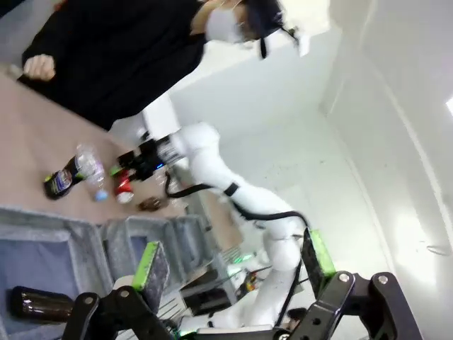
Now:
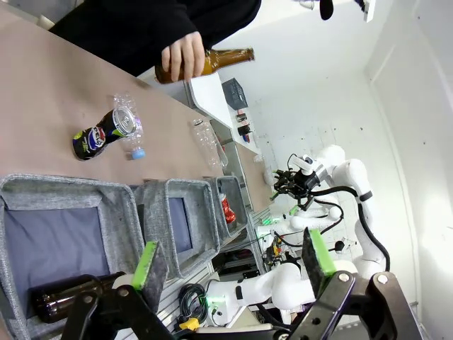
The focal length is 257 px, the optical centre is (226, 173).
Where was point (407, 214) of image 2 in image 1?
[378, 237]
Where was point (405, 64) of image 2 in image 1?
[359, 92]
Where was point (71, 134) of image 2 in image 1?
[42, 178]
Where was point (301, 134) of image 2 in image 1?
[264, 173]
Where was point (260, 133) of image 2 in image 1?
hidden
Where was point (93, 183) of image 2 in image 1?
[61, 217]
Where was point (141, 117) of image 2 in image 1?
[103, 162]
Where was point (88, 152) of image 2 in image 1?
[57, 192]
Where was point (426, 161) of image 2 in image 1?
[389, 182]
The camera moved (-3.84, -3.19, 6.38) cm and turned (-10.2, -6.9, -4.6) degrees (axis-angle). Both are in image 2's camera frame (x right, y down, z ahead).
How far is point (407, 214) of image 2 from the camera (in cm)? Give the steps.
Match in image 1: (378, 237)
Lens distortion: too large to triangulate
Estimated depth ≈ 298.6 cm
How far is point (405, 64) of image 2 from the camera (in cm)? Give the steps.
Match in image 1: (359, 92)
Lens distortion: too large to triangulate
Estimated depth ≈ 196.9 cm
